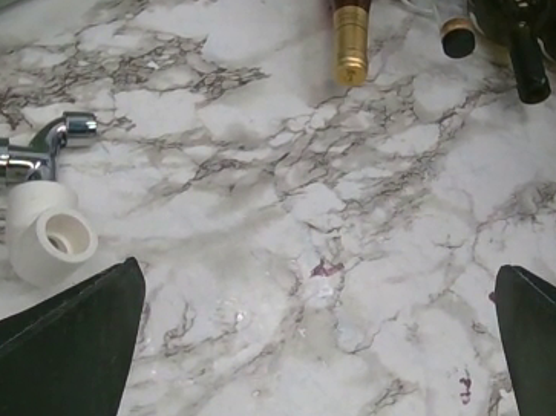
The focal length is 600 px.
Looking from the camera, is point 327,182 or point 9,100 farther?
point 327,182

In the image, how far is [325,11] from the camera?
55.4 centimetres

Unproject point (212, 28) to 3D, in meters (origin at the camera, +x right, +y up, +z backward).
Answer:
(-0.053, 0.147, -0.497)

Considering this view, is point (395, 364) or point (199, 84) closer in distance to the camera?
point (395, 364)

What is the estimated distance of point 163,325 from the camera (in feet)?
1.23

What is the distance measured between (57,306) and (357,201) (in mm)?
368

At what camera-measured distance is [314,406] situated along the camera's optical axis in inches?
15.09

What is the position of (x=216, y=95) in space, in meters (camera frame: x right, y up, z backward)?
(-0.046, 0.086, -0.468)

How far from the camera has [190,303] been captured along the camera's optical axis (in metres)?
0.39

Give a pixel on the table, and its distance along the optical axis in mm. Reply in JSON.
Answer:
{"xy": [356, 334], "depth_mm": 416}

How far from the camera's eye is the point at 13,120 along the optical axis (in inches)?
15.84

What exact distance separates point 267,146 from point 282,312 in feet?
0.43

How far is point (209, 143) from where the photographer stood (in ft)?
1.46

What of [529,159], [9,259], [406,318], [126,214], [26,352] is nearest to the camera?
[26,352]

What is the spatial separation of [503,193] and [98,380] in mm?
472

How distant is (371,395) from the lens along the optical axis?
399 mm

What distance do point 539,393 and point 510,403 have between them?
1.178 ft

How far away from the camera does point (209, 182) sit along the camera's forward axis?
1.413ft
